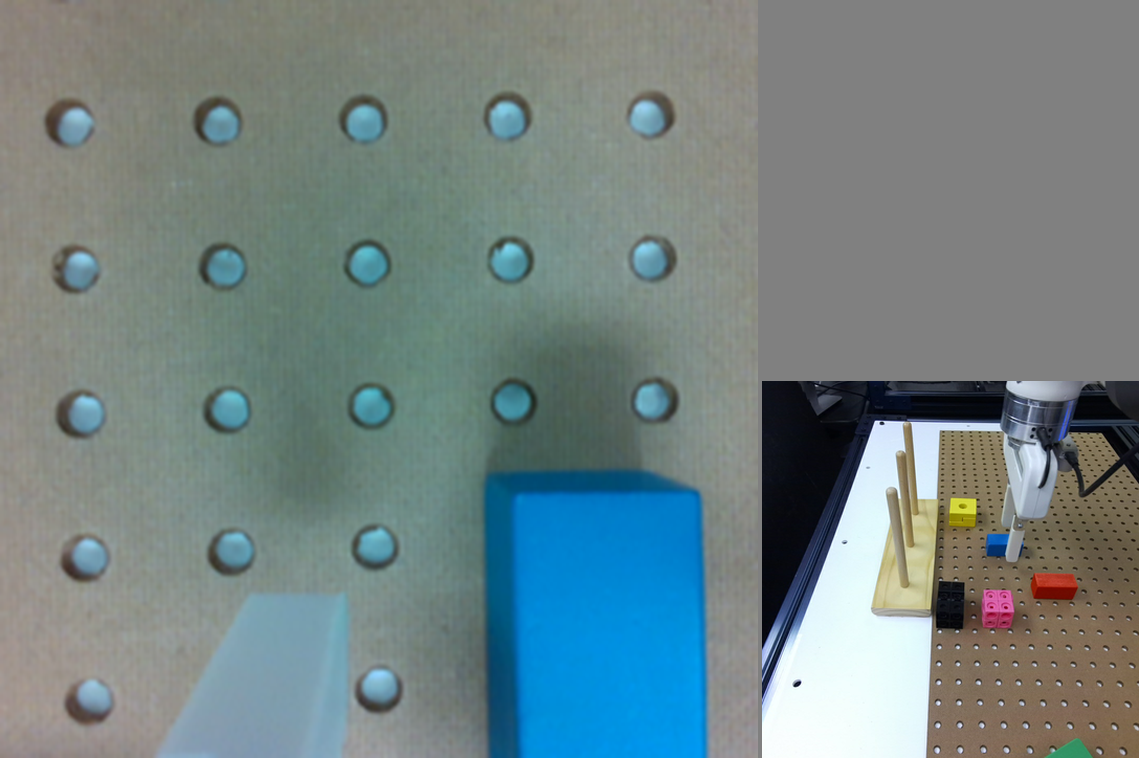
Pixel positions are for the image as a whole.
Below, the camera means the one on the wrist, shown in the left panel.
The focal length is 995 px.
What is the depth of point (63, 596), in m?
0.175
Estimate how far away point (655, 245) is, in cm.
18.0
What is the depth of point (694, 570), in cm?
14.8
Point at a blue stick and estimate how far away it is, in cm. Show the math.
Pixel: (600, 620)
Endpoints: (490, 614), (704, 614)
Size in pixels = 704 − 490 = 214 px
Physical size ≈ 3.5 cm
Distance from the camera = focal length × physical size ÷ size in pixels = 995 × 3.5 ÷ 214 = 16.3 cm
